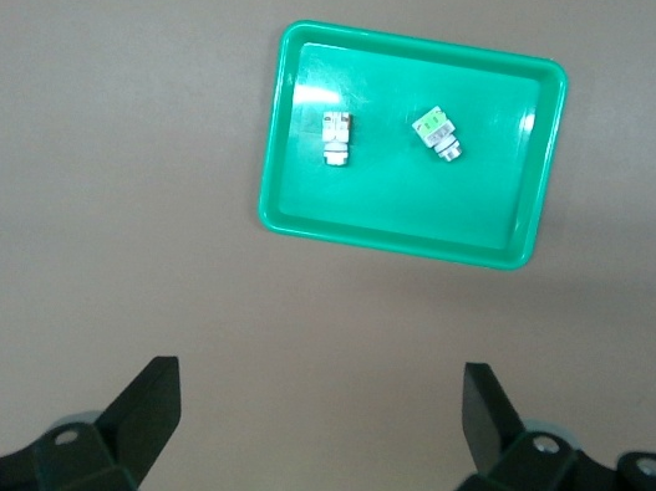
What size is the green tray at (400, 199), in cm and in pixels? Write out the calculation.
Physical span ≈ 33.6 cm
Opposite edges: (270, 123), (549, 168)
Apparent span = sqrt((549 - 270)^2 + (168 - 123)^2) = 283 px
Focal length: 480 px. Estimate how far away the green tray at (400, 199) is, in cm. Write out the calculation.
Depth = focal length * physical span / apparent span = 480 * 33.6 / 283 = 57.0 cm
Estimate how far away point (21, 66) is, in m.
0.591
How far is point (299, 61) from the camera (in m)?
0.583
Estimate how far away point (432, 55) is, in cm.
56.8
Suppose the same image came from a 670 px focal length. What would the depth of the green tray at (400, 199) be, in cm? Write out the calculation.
Depth = focal length * physical span / apparent span = 670 * 33.6 / 283 = 79.5 cm
